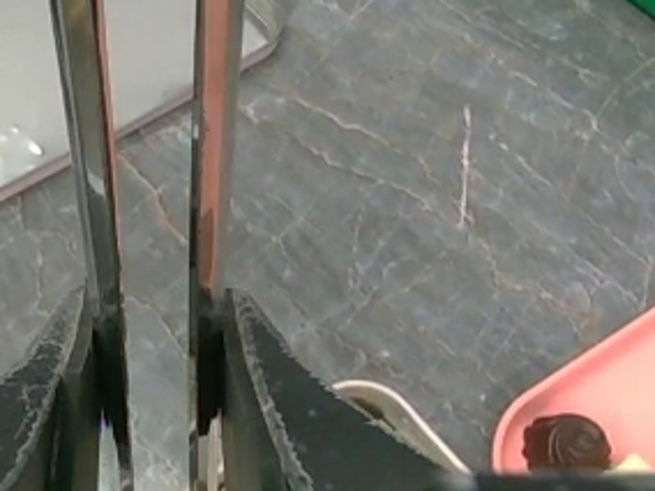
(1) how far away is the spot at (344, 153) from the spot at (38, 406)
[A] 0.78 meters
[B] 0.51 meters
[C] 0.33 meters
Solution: C
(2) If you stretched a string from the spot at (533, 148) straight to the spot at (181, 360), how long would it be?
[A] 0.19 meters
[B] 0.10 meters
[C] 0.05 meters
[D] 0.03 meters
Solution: A
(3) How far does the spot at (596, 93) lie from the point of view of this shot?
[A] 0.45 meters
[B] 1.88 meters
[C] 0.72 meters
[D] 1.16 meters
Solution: A
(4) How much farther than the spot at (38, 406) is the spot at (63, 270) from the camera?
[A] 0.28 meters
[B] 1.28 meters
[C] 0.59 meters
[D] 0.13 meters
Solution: A
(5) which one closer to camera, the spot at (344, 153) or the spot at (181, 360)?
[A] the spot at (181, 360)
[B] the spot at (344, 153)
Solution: A
